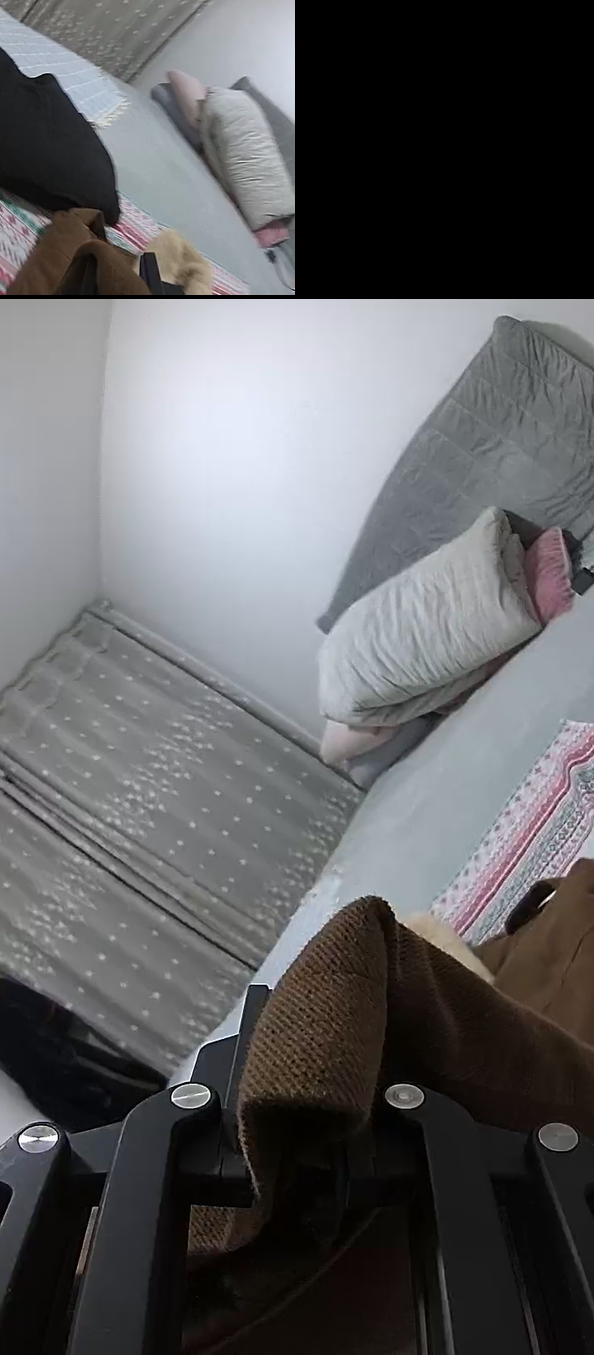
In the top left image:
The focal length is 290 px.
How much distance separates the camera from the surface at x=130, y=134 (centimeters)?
109.2 cm.
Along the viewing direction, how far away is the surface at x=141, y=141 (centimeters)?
113.8 cm.
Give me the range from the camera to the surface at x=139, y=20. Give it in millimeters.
2632 mm.
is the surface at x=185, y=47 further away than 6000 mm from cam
No.
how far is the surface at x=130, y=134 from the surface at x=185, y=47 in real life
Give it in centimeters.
216.6 cm.
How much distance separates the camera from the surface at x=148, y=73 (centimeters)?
310.4 cm.
